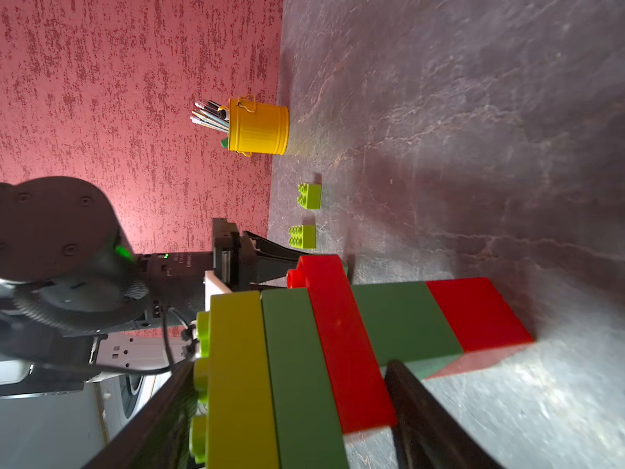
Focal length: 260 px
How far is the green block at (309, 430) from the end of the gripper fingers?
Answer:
~0.020 meters
